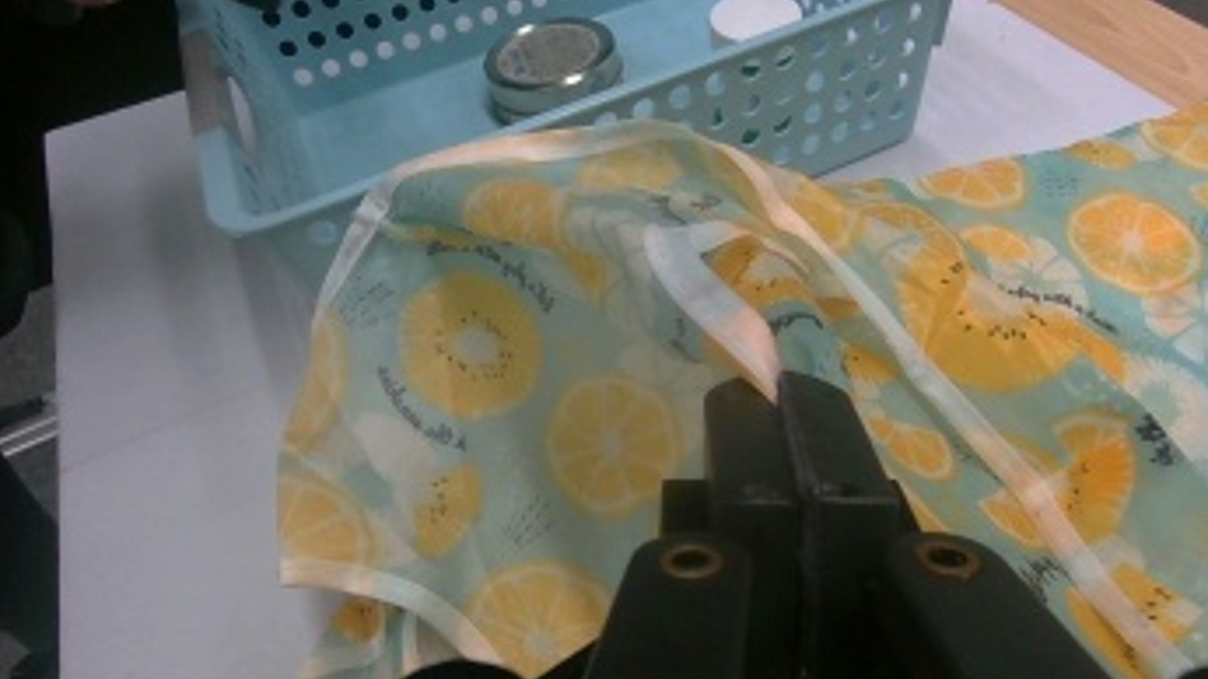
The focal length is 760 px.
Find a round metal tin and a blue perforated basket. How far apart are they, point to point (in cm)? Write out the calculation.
Round metal tin: pixel (554, 61), depth ≈ 37.8 cm
Blue perforated basket: pixel (397, 124), depth ≈ 40.2 cm
Offset across the image ≈ 9.1 cm
Depth offset = 40.2 - 37.8 = 2.4 cm
Total distance = sqrt(offset across the image^2 + depth offset^2) = sqrt(9.1^2 + 2.4^2) = 9.4 cm
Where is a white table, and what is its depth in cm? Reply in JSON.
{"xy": [155, 449], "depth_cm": 29.5}
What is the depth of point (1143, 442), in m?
0.237
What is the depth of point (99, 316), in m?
0.341
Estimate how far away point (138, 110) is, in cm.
43.6
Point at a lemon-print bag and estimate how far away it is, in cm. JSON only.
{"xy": [1083, 306], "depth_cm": 28.9}
